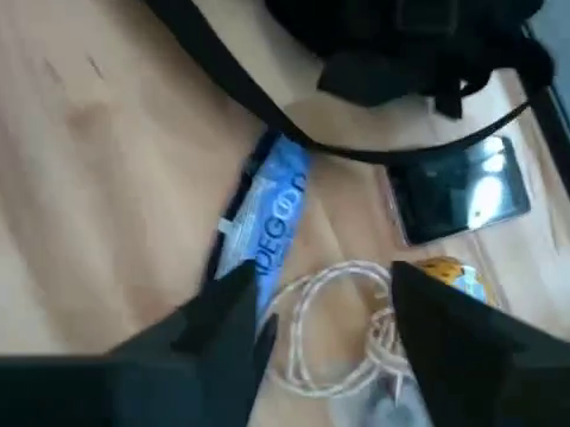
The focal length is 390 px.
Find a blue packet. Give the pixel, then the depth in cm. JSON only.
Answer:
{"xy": [274, 220], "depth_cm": 23.8}

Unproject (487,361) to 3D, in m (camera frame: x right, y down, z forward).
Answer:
(0.034, 0.025, 0.064)

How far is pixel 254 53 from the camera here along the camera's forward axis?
0.851ft

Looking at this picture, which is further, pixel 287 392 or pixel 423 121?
pixel 423 121

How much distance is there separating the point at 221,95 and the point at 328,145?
2.95 inches

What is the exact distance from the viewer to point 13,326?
18.0 cm

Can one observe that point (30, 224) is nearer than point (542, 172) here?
Yes

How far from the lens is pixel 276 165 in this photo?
9.70 inches

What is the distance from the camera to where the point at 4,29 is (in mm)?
201

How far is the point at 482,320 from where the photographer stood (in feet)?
0.227

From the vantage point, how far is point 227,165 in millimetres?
238

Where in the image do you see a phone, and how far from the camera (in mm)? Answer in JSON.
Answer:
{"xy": [460, 195], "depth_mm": 309}

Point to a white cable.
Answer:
(342, 326)

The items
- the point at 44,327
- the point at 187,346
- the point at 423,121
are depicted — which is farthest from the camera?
the point at 423,121

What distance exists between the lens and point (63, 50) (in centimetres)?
21.1

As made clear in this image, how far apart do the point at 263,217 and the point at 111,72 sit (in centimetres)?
12.0

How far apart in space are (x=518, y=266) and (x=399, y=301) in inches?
11.30

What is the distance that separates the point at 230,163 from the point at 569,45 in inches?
91.38

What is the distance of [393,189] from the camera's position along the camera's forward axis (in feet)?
0.935

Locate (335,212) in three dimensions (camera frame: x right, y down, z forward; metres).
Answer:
(0.035, 0.000, 0.264)
